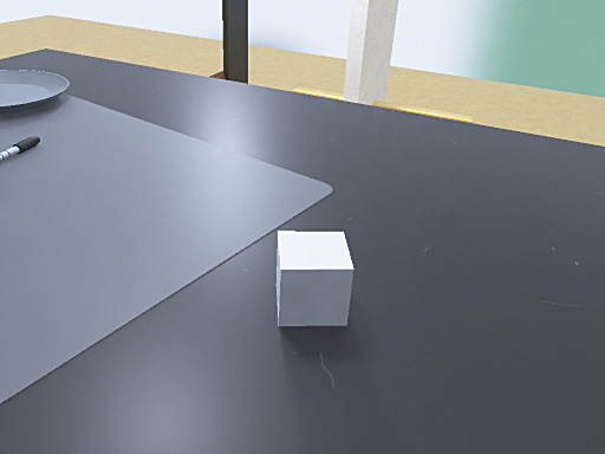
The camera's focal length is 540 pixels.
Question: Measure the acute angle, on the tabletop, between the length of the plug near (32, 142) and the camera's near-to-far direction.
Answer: 14°

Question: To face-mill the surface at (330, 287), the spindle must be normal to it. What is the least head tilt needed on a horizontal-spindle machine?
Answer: 0°

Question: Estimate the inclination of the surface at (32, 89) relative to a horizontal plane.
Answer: 2°

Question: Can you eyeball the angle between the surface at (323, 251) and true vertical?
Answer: 90°

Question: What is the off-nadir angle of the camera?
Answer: 60°

